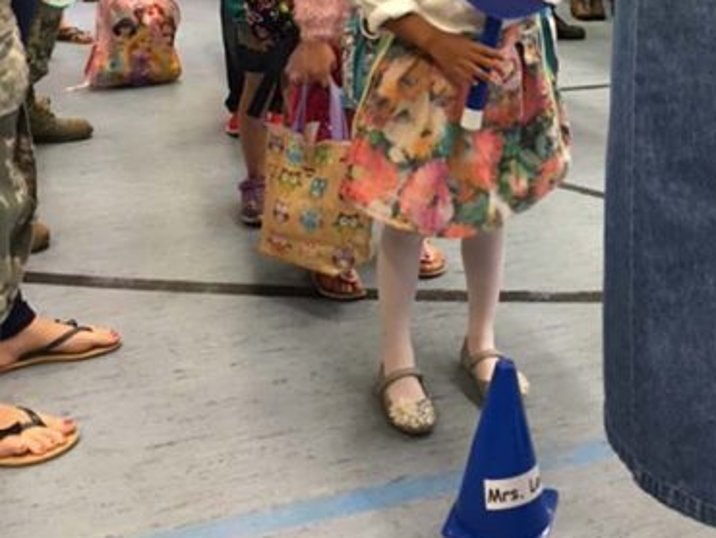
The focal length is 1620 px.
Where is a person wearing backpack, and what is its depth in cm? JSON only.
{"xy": [442, 62], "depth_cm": 244.5}
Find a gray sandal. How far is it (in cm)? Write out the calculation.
Location: (405, 409)
Edges: (382, 366), (424, 436)
Size in the image = sqrt((424 - 382)**2 + (436 - 366)**2) = 82 px
Physical size ~ 12.9 cm
Depth = focal length * physical size / size in the image = 1620 * 12.9 / 82 = 254.9 cm
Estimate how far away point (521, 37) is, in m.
2.57
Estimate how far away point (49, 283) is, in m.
3.07
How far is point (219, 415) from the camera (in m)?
2.59
